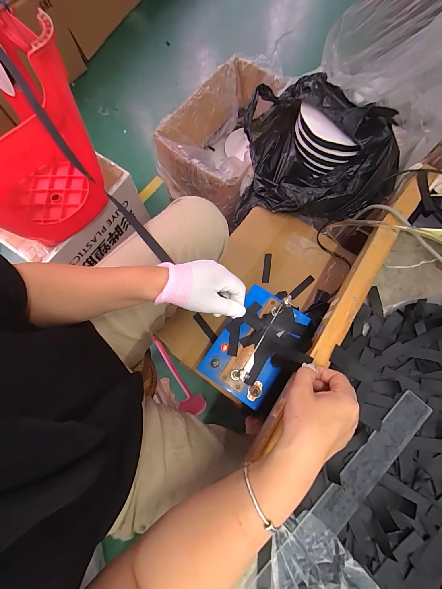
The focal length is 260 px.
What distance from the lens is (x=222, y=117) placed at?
1.042 metres

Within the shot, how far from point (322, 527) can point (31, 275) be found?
0.463m

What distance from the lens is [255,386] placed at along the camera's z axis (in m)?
0.414

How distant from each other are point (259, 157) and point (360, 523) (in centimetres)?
72.1

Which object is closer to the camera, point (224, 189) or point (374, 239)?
point (374, 239)

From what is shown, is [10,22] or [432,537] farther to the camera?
[10,22]

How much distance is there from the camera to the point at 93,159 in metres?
0.703

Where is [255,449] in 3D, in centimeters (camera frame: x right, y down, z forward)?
(4.2, 19.2, 32.6)

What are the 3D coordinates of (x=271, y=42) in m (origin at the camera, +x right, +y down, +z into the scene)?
(0.291, -1.438, 1.507)

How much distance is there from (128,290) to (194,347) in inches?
9.76

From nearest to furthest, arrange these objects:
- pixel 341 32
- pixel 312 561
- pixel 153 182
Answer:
1. pixel 312 561
2. pixel 341 32
3. pixel 153 182

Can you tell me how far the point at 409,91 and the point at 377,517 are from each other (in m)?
0.713

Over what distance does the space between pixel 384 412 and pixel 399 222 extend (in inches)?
10.70

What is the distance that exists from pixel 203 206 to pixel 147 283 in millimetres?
210

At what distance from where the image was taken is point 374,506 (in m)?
0.312

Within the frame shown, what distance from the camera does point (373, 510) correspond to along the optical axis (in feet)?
1.021

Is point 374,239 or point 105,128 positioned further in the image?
point 105,128

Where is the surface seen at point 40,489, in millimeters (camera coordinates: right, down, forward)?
(-127, 137, 186)

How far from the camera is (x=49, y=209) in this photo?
82.0 cm

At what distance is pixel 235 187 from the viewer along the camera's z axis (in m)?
0.859

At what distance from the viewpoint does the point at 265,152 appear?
66.8 cm

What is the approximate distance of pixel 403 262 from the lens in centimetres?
40.8

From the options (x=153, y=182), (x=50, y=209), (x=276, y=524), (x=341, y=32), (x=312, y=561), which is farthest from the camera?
(x=153, y=182)
